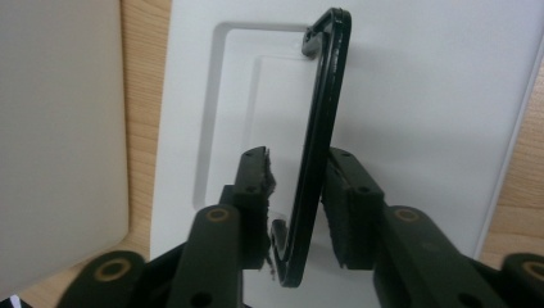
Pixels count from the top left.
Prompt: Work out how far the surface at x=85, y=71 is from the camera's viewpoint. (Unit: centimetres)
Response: It's roughly 18.1 cm from the lens.

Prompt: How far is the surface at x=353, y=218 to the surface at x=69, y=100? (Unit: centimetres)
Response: I get 18.4 cm.

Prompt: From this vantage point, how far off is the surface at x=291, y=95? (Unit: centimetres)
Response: About 14.4 cm from the camera.

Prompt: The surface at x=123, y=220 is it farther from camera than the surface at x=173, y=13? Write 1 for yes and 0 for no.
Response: 1

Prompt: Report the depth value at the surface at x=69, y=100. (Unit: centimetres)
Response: It's roughly 17.3 cm from the lens.

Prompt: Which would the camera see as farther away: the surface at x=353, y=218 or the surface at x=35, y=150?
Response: The more distant is the surface at x=35, y=150.

